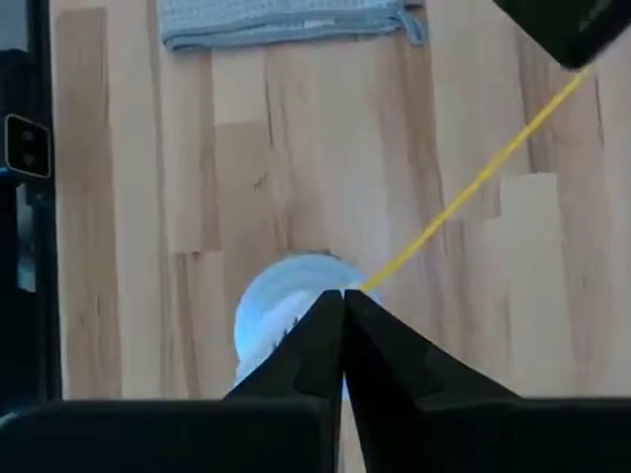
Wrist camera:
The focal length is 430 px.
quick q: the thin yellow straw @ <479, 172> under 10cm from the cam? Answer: No
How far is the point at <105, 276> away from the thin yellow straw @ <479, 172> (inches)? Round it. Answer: 12in
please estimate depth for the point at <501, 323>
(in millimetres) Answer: 331mm
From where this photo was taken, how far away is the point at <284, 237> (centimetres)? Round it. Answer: 34cm
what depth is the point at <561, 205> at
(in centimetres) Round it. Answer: 33cm
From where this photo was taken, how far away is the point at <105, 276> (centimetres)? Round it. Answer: 35cm
